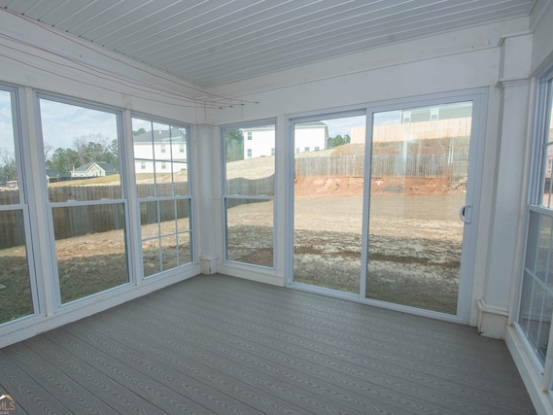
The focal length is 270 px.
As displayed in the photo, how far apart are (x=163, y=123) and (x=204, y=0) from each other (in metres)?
1.86

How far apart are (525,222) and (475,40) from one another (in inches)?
66.4

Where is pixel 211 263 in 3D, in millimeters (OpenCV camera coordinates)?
(-1033, 888, 4181)

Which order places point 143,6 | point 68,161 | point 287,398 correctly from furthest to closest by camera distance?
point 68,161, point 143,6, point 287,398

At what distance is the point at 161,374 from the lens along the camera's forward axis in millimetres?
1973

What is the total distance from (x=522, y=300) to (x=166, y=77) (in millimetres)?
4441

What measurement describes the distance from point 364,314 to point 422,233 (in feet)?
3.52

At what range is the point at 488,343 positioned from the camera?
244 centimetres

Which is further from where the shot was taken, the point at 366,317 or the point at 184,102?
the point at 184,102

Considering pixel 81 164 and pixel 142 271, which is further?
pixel 142 271

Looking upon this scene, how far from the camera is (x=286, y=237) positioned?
366 centimetres

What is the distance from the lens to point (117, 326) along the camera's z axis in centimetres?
262

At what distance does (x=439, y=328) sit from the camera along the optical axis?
105 inches

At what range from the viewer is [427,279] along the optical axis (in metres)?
3.03

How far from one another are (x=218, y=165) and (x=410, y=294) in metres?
3.07

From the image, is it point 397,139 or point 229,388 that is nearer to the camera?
point 229,388

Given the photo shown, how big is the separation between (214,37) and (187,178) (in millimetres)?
1990

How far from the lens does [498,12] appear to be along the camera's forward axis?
232cm

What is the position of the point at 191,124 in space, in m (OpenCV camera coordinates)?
(-1.26, -1.23, 3.94)

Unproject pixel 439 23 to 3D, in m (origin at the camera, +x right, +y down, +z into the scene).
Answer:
(1.47, -1.66, 2.49)

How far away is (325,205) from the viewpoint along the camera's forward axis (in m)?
3.51

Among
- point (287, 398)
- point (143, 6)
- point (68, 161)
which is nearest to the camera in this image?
point (287, 398)

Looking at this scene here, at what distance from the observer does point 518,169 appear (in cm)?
237
